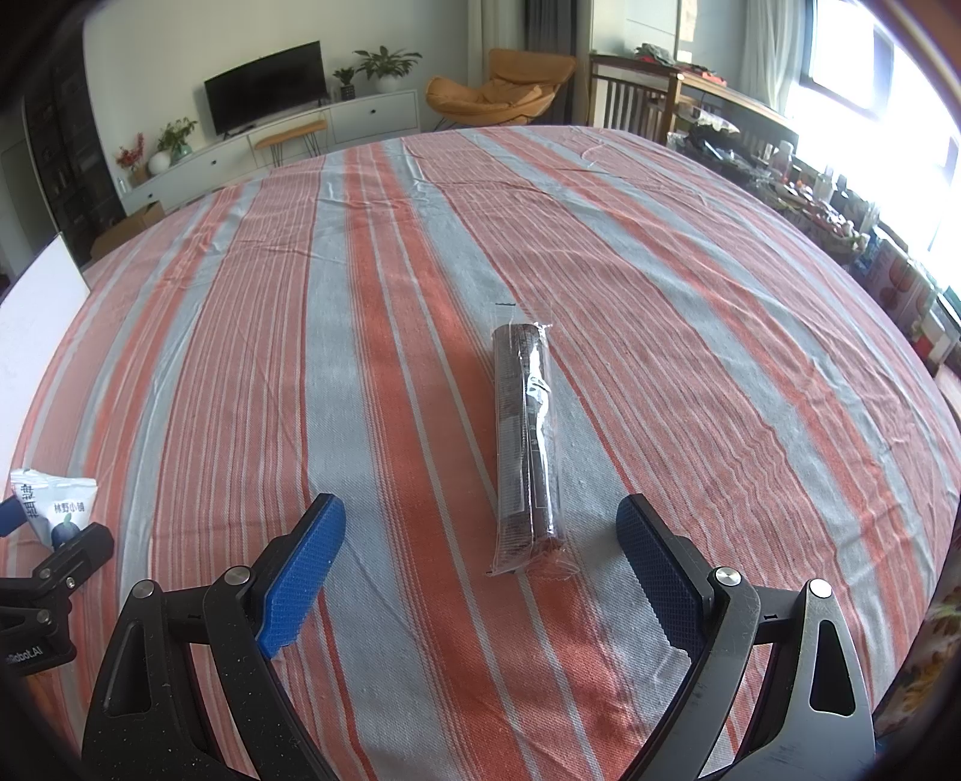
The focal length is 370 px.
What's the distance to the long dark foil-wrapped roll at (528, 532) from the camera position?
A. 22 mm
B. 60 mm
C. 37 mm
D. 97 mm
D
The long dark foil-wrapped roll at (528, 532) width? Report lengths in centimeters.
1.8 cm
